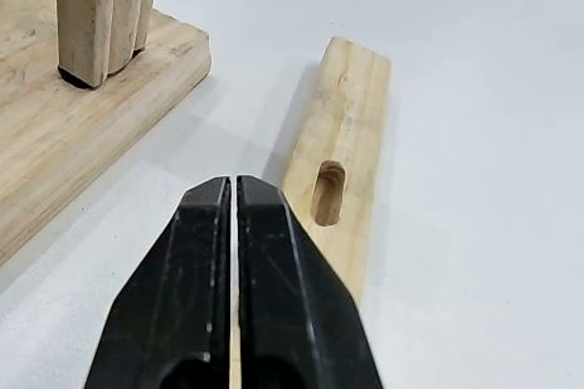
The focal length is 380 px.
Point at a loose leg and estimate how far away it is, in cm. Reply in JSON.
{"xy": [348, 111], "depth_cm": 17.6}
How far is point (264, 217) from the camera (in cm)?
7.5
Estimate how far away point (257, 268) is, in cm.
6.5
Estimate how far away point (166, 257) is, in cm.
6.8
